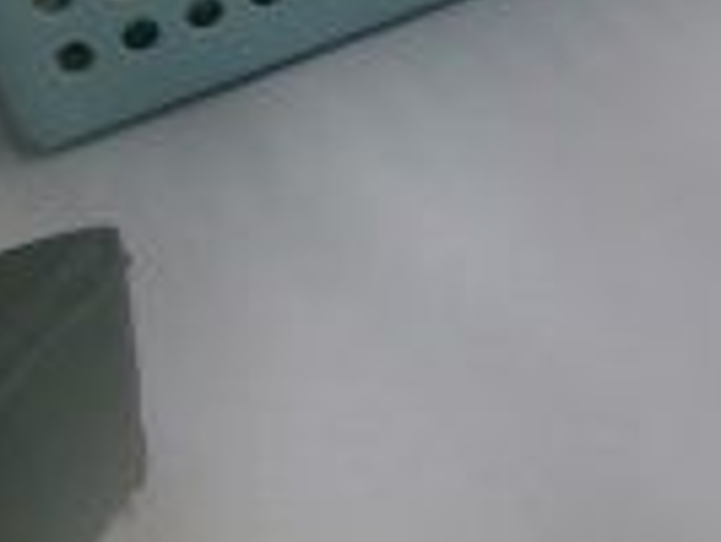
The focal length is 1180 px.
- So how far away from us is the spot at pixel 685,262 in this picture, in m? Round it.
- 0.23 metres
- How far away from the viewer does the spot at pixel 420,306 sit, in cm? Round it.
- 23 centimetres
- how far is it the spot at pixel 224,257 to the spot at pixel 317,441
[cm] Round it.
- 5 centimetres
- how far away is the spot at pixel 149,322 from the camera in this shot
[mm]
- 243 millimetres
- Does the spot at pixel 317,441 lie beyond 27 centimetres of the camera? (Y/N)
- N
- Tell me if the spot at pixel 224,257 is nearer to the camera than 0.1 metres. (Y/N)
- N
